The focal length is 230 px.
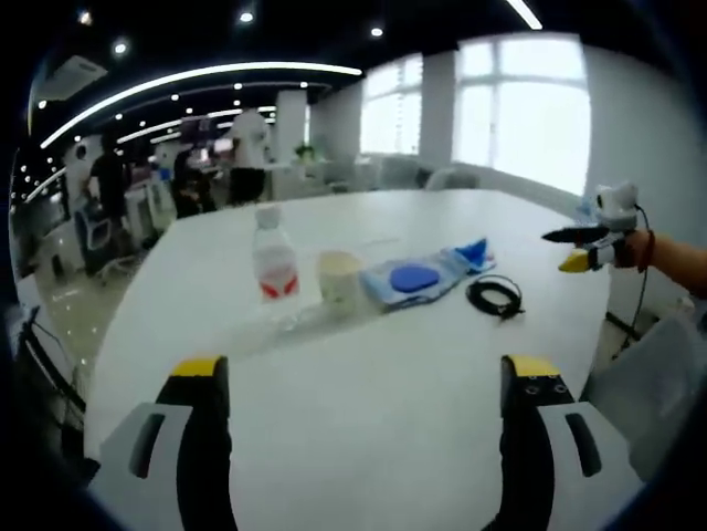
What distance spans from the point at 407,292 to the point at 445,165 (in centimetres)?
286.5

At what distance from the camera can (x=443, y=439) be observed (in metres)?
0.173

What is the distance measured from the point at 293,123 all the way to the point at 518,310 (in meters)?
5.745

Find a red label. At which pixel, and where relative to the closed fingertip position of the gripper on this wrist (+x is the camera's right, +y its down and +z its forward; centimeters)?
(274, 269), offset (-10.2, -3.8, 14.0)

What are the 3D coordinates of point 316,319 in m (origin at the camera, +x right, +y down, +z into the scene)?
(-0.070, 0.090, 0.338)

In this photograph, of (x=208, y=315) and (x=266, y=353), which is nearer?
(x=266, y=353)

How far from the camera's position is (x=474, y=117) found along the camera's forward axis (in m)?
2.191

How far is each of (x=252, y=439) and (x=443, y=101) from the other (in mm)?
3417

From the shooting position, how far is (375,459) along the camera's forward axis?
6.20 inches

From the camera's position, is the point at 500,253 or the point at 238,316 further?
the point at 500,253

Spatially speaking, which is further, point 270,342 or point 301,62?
point 301,62

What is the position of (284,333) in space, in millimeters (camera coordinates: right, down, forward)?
(-111, 105, 306)

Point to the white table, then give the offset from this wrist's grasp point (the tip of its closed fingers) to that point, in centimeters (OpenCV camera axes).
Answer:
[365,376], offset (0.5, 8.7, 12.7)

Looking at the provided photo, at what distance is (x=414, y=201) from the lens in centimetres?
108.4

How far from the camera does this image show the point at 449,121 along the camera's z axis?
8.193 ft

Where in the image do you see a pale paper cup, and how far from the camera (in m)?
(338, 281), 0.315 m

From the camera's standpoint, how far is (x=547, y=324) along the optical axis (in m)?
0.314

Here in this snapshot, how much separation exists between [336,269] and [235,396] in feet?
0.713

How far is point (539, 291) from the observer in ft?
1.342

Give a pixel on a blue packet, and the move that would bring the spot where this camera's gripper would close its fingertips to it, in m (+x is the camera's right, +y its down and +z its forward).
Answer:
(475, 253), offset (0.267, -0.063, 0.386)

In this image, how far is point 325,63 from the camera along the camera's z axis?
3.331 meters

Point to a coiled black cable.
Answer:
(494,294)
